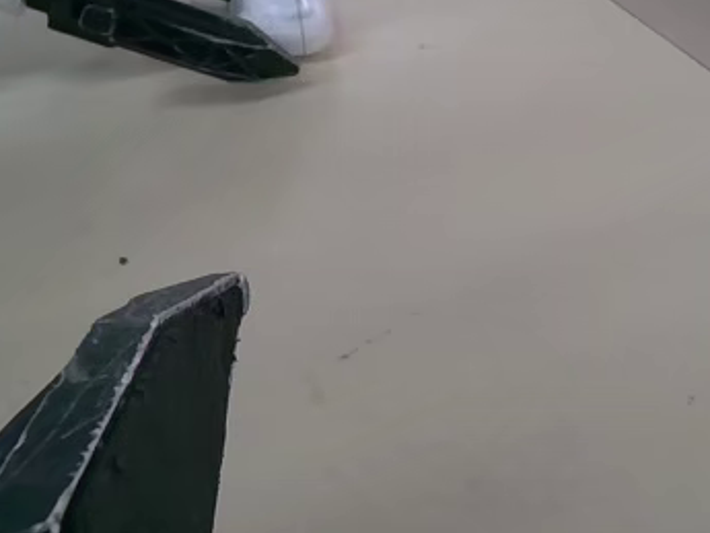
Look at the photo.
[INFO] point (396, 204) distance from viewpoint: 11.4 in.
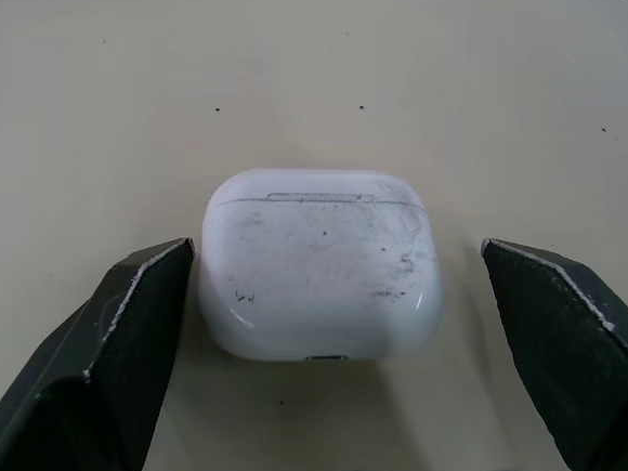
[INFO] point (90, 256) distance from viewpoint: 3.7 in.
